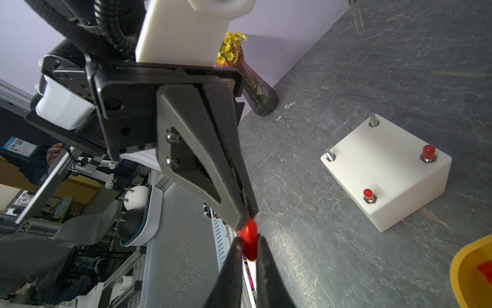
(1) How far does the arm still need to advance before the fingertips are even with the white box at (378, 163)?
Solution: About 0.146 m
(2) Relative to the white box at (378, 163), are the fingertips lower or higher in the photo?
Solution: Lower
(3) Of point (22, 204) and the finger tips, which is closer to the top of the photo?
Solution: Point (22, 204)
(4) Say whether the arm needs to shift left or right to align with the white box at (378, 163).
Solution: Right
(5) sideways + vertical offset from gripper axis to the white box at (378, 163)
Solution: Right: 0.180 m; down: 0.035 m
